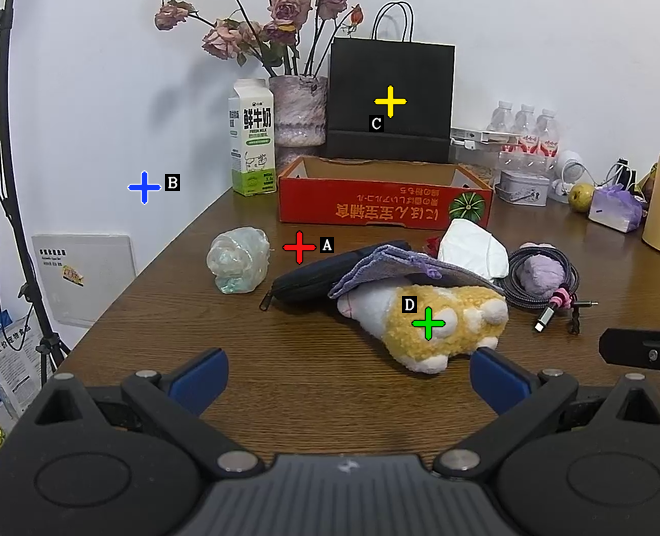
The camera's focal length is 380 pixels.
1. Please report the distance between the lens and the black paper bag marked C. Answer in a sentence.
The black paper bag marked C has a depth from the camera of 0.713 metres.
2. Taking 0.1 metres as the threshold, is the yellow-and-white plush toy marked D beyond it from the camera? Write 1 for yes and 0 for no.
1
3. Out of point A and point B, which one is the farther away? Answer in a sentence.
Of point A and point B, the more distant from the viewpoint is point B.
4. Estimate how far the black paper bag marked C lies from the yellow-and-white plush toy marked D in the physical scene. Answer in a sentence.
The yellow-and-white plush toy marked D and the black paper bag marked C sit about 0.599 metres from each other.
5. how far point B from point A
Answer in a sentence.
As the crow flies, point B to point A is 0.647 metres.
